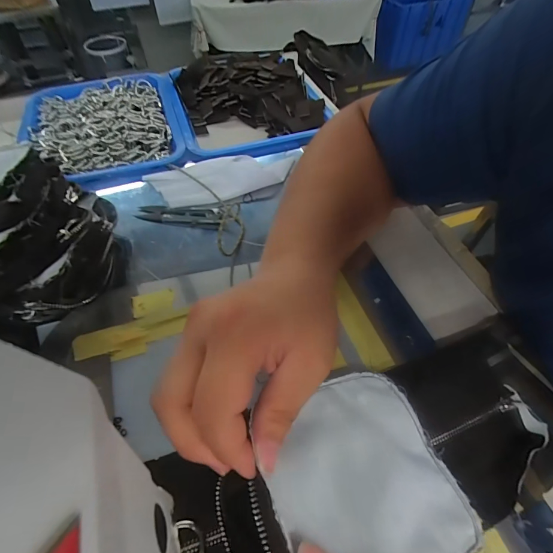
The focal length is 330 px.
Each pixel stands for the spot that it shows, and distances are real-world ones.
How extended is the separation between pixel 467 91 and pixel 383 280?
6.69 inches

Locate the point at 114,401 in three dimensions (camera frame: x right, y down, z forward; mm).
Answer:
(-131, 101, 263)

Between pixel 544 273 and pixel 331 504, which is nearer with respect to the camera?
pixel 331 504

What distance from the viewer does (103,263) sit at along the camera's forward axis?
329 millimetres

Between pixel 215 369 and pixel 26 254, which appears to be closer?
pixel 215 369

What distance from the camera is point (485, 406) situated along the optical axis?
0.865ft

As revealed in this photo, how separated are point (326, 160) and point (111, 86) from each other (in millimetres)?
464

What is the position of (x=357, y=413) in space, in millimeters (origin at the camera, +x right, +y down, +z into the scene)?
(56, 95, 229)

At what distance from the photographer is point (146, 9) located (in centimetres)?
189.5

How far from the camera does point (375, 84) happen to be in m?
2.287

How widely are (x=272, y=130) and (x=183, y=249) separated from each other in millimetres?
272

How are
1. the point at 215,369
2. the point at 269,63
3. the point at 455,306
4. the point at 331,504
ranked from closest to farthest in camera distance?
1. the point at 215,369
2. the point at 331,504
3. the point at 455,306
4. the point at 269,63

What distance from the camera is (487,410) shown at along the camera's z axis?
0.261 metres

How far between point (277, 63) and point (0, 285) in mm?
558

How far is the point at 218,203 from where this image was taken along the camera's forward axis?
0.399m

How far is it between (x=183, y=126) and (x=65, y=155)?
16.7 cm

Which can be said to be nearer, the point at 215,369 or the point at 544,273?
the point at 215,369

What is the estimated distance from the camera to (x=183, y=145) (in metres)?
0.470

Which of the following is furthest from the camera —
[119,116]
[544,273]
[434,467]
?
[119,116]

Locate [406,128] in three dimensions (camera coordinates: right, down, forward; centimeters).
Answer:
(11.4, -13.0, 30.0)

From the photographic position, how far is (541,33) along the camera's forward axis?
0.217 meters

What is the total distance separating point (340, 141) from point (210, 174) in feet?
0.564

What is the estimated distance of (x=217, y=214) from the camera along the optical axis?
381 millimetres
